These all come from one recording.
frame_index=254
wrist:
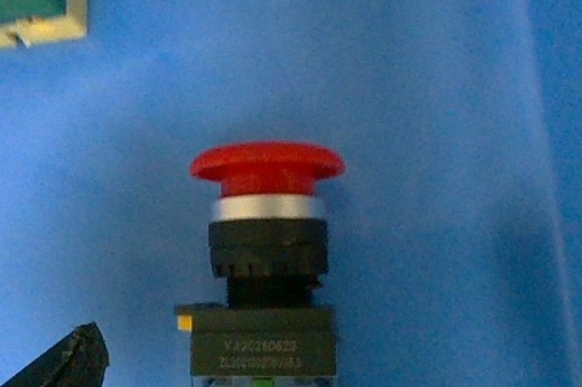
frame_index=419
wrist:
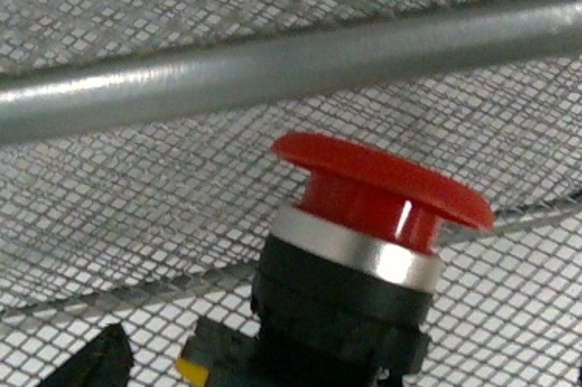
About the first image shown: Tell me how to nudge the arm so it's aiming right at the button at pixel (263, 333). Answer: Left by 14 millimeters and down by 22 millimeters
